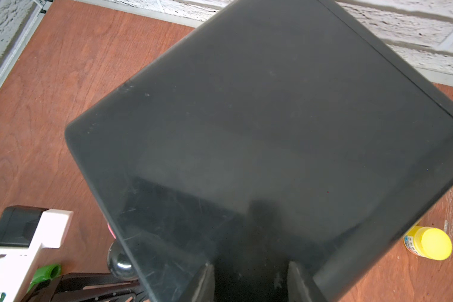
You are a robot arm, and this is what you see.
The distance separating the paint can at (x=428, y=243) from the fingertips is 248 millimetres.
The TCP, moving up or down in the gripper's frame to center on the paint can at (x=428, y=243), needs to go 93 millimetres down.
